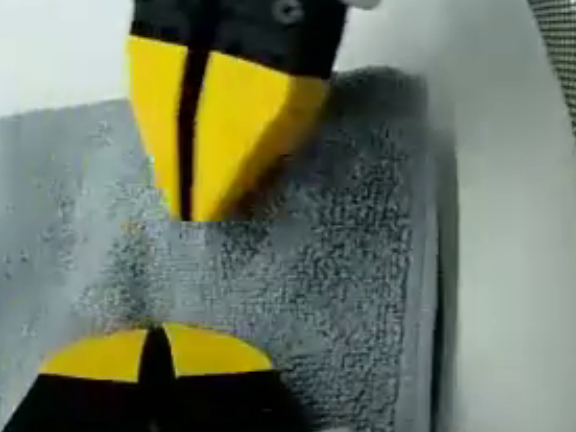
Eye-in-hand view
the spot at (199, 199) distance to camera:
112 mm
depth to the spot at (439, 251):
125 mm
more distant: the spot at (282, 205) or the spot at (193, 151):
The spot at (282, 205)
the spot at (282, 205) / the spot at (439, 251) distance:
51 mm
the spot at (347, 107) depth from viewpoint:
148 mm
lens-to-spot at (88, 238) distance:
146 mm
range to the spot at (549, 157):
129 mm
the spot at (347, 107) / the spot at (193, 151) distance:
61 mm
